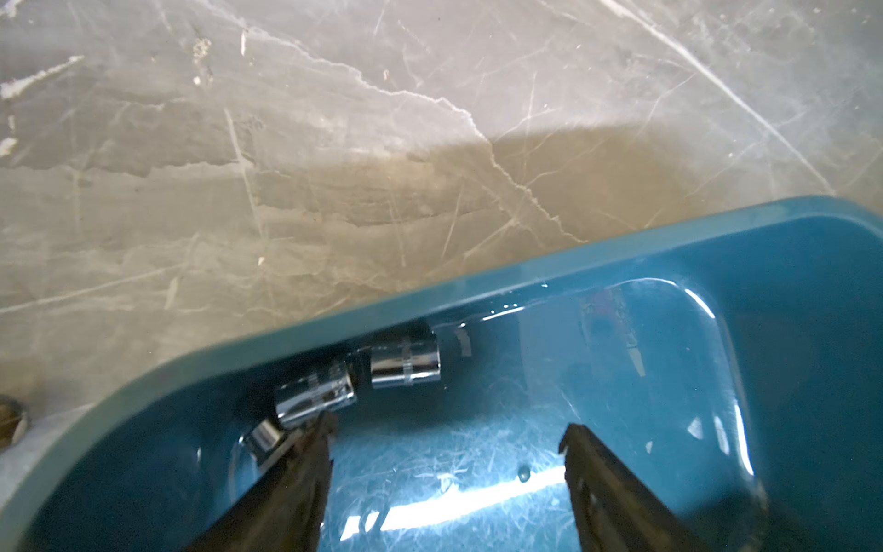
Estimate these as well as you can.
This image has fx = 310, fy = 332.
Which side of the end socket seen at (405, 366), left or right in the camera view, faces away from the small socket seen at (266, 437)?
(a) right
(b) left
(a)
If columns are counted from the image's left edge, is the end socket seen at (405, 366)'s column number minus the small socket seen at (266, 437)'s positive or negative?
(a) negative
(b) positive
(b)
